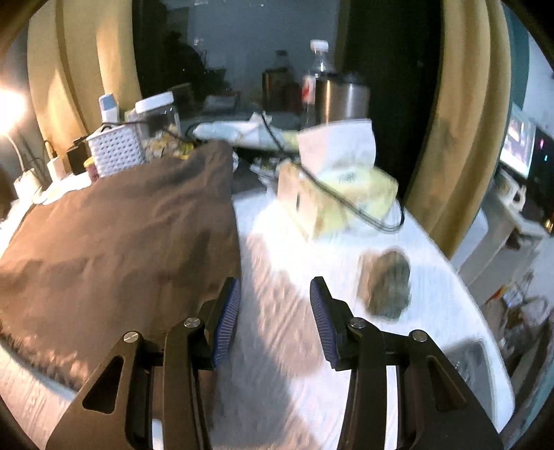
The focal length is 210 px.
Is point (209, 310) farther from the camera than point (130, 118), or is it the other way around?
point (130, 118)
Estimate the true distance between point (114, 280) and point (130, 118).
~0.239 m
Kindly provide the distance between point (280, 156) and point (129, 201).
~0.248 m
Pick the nearer of point (280, 156) and point (129, 201).
point (129, 201)
How far does point (114, 280) lie from the point of view of this shot?
~0.162 m
Tell me if point (245, 360) is nearer to the camera than 0.2 m.
yes
Depth estimate for point (93, 243), please.
~0.201 m
How far does point (93, 243) sit from point (245, 360)?
~0.235 m
